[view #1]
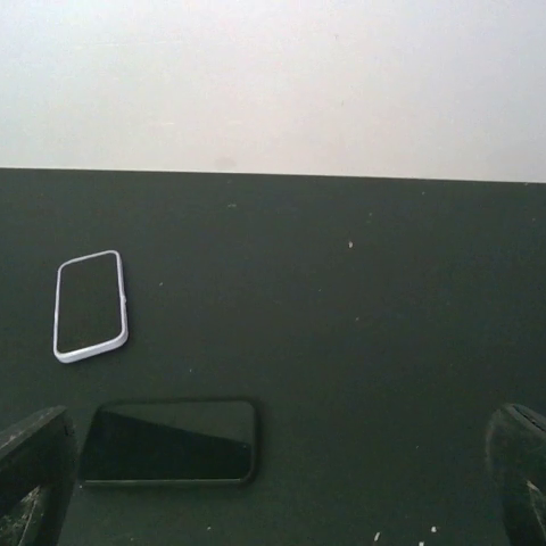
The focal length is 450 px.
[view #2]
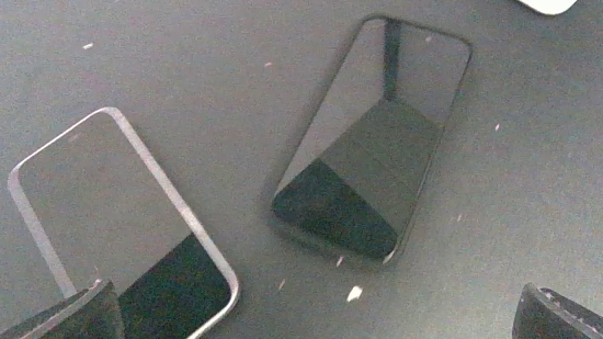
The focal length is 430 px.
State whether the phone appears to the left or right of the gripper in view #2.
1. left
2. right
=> 1
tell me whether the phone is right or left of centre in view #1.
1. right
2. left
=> 2
